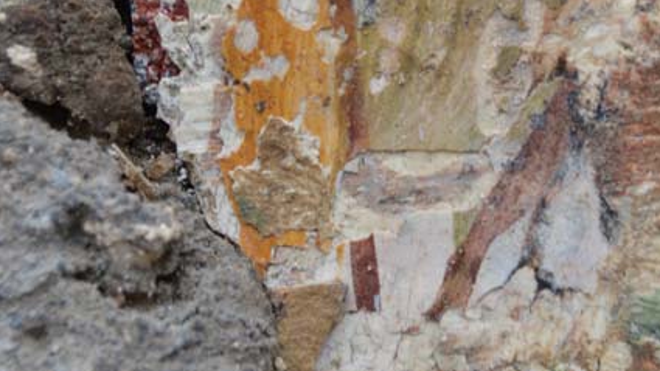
The actual length of the grey concrete rubble at (x=69, y=61) is close to 3.5 cm.
